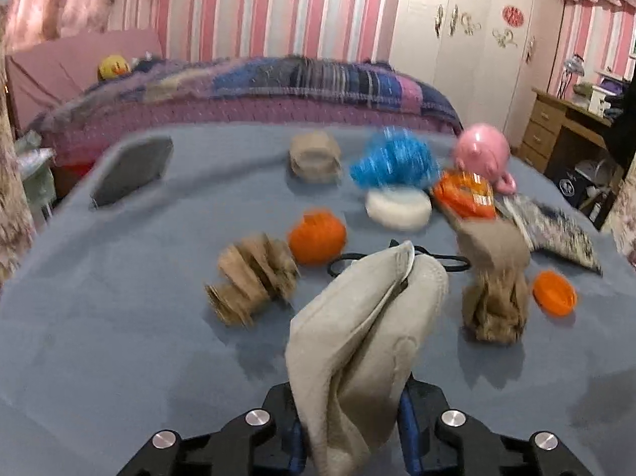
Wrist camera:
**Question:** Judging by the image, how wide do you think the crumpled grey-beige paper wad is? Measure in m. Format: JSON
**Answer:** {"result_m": 0.037}

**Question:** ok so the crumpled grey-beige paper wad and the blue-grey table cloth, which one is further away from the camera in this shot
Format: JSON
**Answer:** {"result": "blue-grey table cloth"}

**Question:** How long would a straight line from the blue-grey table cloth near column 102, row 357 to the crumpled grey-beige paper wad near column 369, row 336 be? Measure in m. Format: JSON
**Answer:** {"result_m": 0.154}

